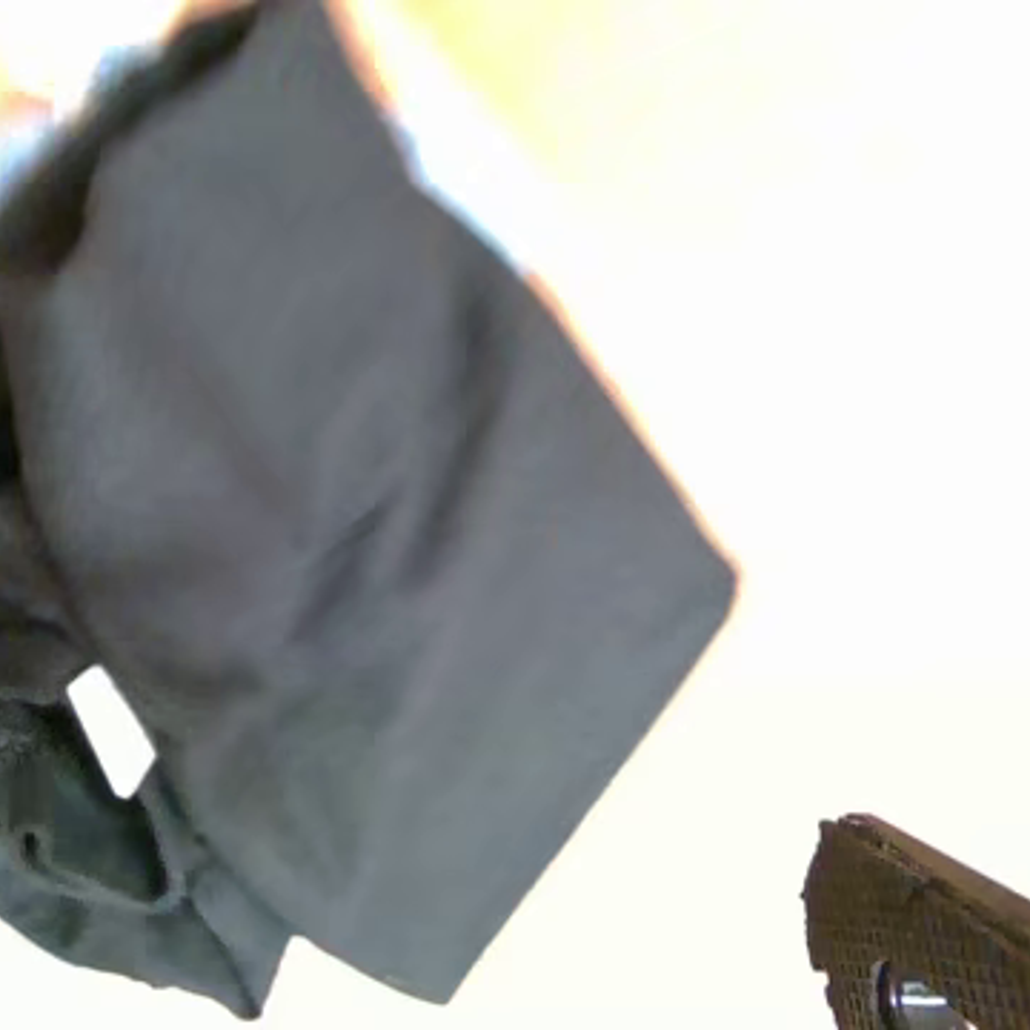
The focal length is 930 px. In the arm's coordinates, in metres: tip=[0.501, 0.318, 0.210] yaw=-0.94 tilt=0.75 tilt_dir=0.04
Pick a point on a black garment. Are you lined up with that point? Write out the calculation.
Black garment: pixel (238, 462)
Spot straight below the gripper: (101, 736)
Offset right in the image ≈ 0.020 m
Offset up in the image ≈ 0.060 m
Image right, in the arm's axes = (cos(yaw), sin(yaw)) = (cos(-0.94), sin(-0.94)) = (0.590, -0.808)
Image up, in the arm's axes = (-sin(yaw), cos(yaw)) = (0.808, 0.590)
Move = offset right × image right + offset up × image up = 0.020 × (0.590, -0.808) + 0.060 × (0.808, 0.590) = (0.060, 0.019) m
Goal = tip + move = (0.501, 0.318) + (0.060, 0.019) = (0.561, 0.337) m
Length of the move = √(0.060² + 0.019²) = 0.063 m
Lined up (within 0.02 m)? 0.063 ≥ 0.02, so no
